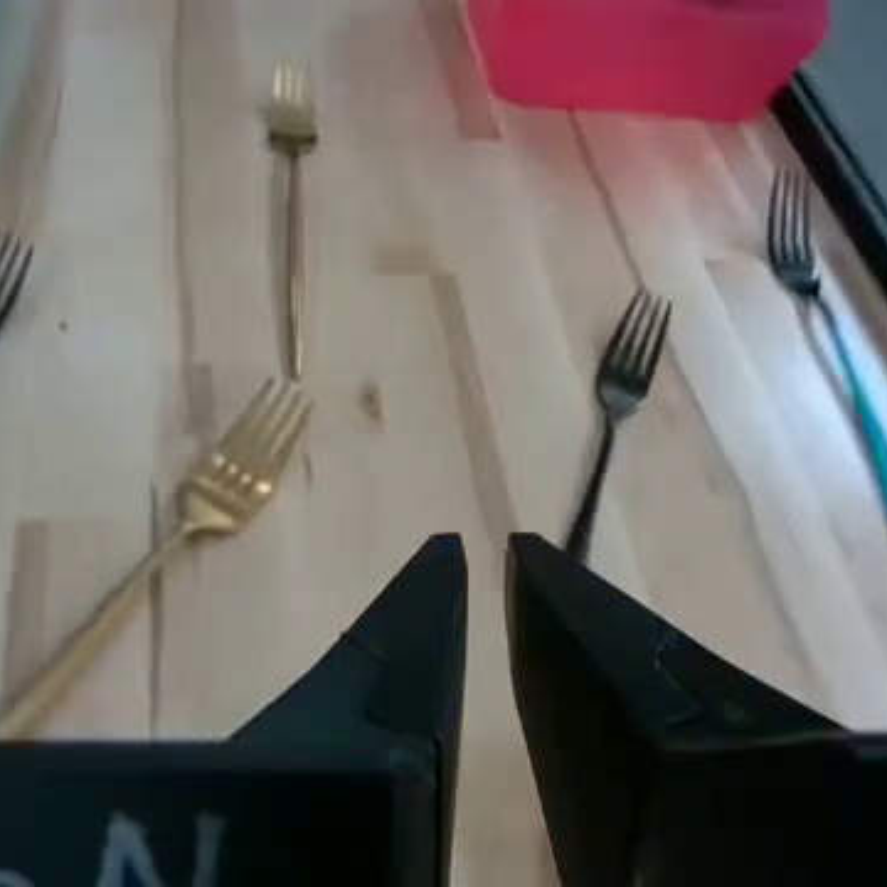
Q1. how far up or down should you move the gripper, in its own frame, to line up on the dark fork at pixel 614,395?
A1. down: 4.8 cm

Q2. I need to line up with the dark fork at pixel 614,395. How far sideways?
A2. right: 7.0 cm

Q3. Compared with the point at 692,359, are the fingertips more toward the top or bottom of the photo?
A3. bottom

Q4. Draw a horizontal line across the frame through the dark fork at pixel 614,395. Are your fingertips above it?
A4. no

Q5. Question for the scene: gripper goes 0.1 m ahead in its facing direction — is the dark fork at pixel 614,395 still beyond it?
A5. yes

